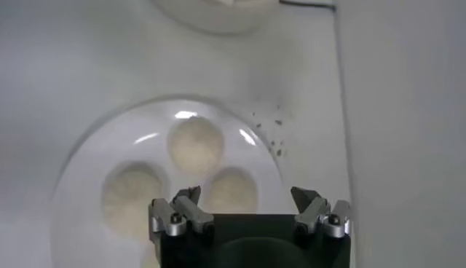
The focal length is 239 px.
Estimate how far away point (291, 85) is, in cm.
44.5
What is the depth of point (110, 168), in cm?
32.4
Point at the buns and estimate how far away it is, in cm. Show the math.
Pixel: (195, 145)
Edge pixels: (172, 128), (218, 162)
Span in pixels = √((218 − 172)² + (162 − 128)²) = 57 px
Real span ≈ 8.7 cm
Depth = focal length × real span ÷ span in pixels = 239 × 8.7 ÷ 57 = 36.5 cm
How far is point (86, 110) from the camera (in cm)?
33.4
